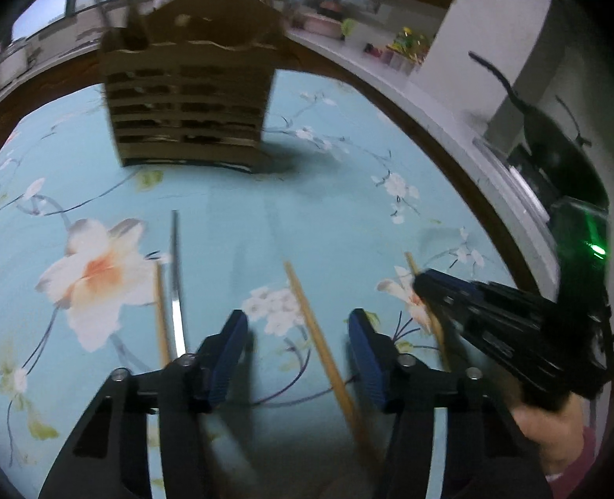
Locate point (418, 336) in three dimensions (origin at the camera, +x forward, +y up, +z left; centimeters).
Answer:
(16.4, -6.6, -8.7)

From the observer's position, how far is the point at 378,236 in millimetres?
209

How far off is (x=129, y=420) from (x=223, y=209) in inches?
6.23

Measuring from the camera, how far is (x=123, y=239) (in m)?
0.138

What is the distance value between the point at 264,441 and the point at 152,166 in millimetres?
235

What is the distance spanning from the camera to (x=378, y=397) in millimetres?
70

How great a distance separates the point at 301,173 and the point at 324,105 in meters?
0.211

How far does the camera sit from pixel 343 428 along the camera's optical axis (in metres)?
0.115

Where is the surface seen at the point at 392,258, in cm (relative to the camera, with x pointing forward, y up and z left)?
(20.0, -0.7, -7.4)

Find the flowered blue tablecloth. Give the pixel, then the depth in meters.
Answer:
(237, 214), 0.179 meters

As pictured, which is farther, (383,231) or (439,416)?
(383,231)

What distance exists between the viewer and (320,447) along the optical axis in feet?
0.343

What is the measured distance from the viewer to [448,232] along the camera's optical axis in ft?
0.824

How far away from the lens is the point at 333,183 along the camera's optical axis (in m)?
0.232

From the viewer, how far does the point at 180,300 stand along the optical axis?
0.131 meters

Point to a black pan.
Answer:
[550,144]

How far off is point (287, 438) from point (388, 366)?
7.8 cm

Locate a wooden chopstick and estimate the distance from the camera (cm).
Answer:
(308, 309), 15.3 cm

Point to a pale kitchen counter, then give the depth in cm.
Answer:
(444,124), 37.0 cm

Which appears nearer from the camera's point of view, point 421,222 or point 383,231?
point 383,231

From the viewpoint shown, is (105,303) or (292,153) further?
(292,153)
